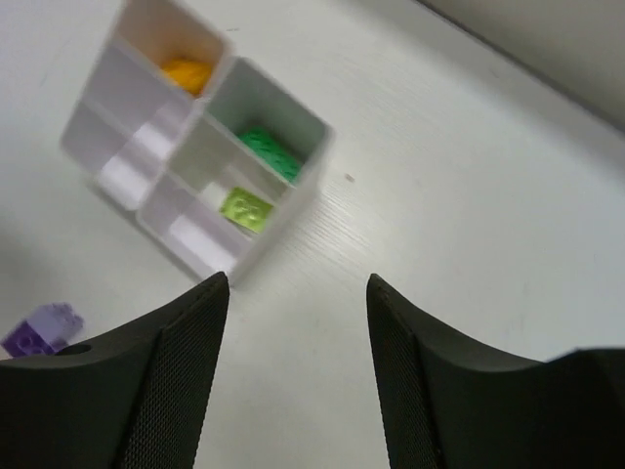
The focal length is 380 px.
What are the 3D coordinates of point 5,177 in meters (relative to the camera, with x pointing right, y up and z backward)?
(-0.325, 0.067, -0.400)

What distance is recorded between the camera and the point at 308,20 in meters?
0.431

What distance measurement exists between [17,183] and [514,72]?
1.813 feet

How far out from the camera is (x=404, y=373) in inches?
3.52

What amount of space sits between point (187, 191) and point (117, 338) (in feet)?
0.968

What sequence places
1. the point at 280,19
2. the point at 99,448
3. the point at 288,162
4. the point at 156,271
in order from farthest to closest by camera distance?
the point at 280,19
the point at 156,271
the point at 288,162
the point at 99,448

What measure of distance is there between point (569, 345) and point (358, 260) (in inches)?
9.03

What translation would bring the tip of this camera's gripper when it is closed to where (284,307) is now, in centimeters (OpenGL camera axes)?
(-2.2, -5.1, -23.5)

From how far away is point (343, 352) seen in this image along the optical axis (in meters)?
0.379

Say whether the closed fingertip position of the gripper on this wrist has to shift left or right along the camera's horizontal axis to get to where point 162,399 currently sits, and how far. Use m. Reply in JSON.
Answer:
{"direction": "left", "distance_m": 0.028}

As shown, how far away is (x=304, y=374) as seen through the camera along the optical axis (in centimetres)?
37.5

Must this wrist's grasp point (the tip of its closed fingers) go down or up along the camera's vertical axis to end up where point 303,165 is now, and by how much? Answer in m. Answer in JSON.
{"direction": "up", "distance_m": 0.091}

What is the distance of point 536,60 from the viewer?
0.429 m

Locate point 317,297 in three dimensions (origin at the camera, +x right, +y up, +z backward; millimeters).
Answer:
(5, -58, -386)

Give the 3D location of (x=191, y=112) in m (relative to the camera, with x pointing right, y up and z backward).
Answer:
(-0.094, 0.099, -0.296)

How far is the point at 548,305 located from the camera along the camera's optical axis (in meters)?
0.388

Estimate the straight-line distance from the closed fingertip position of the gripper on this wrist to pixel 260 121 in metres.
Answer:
0.237

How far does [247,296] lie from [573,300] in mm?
334

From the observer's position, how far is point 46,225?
0.393 meters

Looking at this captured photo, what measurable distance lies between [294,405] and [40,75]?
44.6 centimetres

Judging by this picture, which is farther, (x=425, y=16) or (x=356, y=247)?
(x=425, y=16)

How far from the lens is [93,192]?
1.308ft

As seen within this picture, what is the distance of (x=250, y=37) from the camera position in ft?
1.400

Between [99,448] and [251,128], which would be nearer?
[99,448]

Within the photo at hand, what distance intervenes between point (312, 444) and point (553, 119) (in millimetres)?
424

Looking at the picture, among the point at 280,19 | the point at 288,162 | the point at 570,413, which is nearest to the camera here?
the point at 570,413

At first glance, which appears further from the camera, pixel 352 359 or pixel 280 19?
pixel 280 19
